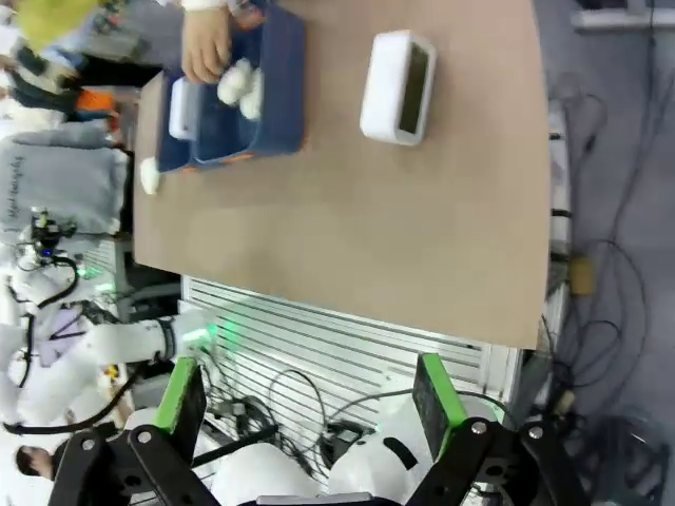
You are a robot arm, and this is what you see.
### Depth reading at the surface at 121,469? Measure in inches. Round it.
3 in.

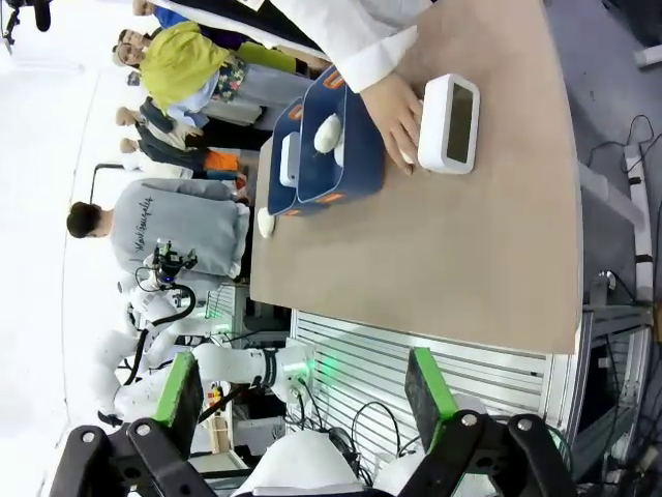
### Depth reading at the surface at 98,124? Measure in inches. Round it.
168 in.

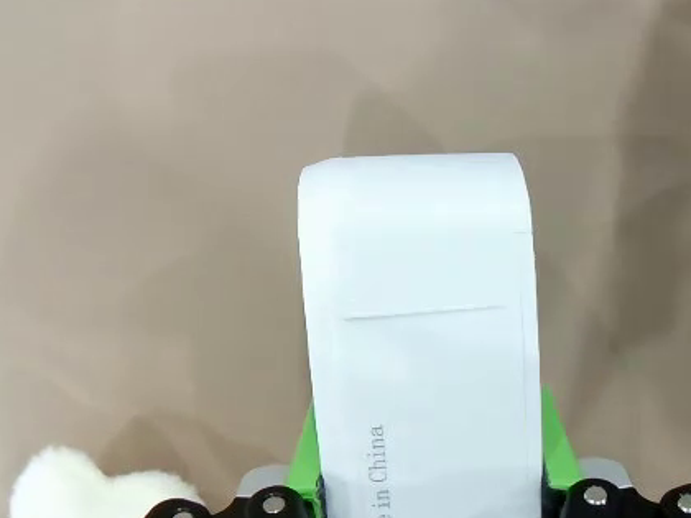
### Depth reading at the surface at 183,147? Measure in inches. Round it.
7 in.

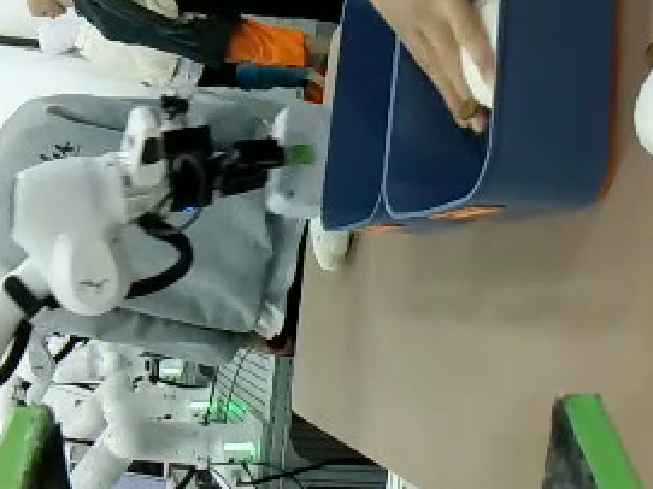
### Depth reading at the surface at 32,25? Measure in inches. Round it.
194 in.

